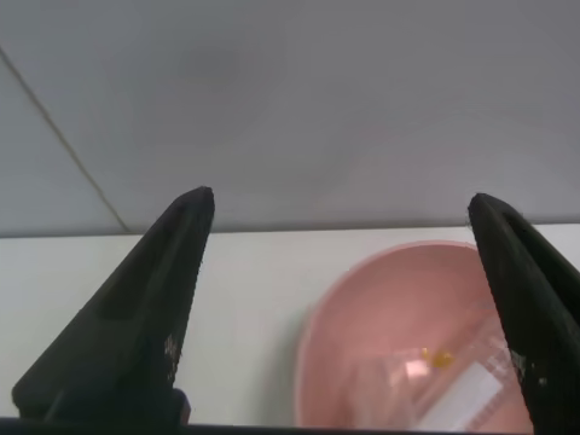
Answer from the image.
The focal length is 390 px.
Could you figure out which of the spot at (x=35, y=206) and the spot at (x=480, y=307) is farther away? spot at (x=35, y=206)
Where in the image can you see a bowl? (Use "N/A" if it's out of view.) (x=371, y=315)
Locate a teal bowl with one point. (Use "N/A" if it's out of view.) N/A
